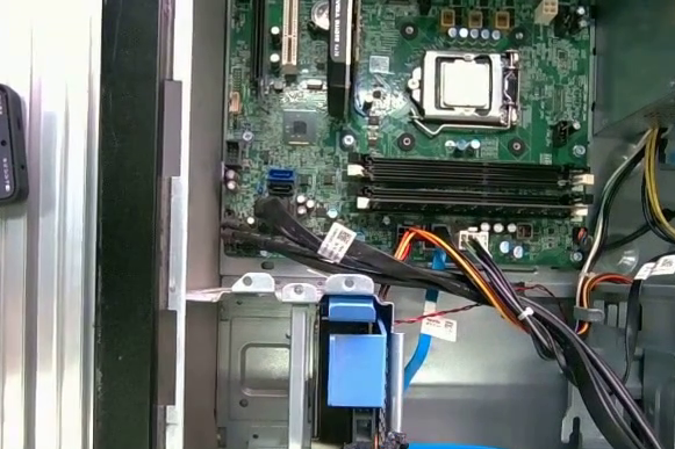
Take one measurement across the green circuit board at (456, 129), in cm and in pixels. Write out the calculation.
Actual size: about 24.4 cm
Endpoints: (225, 120), (587, 135)
Size in pixels = sqrt((587 - 225)^2 + (135 - 120)^2) = 362 px
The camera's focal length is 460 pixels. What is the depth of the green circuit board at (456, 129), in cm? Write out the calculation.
Distance from the camera = focal length * actual size / size in pixels = 460 * 24.4 / 362 = 31.0 cm
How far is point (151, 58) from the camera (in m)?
0.14
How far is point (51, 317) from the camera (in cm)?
31.6
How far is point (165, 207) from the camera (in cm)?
15.0
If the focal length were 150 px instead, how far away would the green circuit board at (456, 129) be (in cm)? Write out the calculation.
Distance from the camera = focal length * actual size / size in pixels = 150 * 24.4 / 362 = 10.1 cm
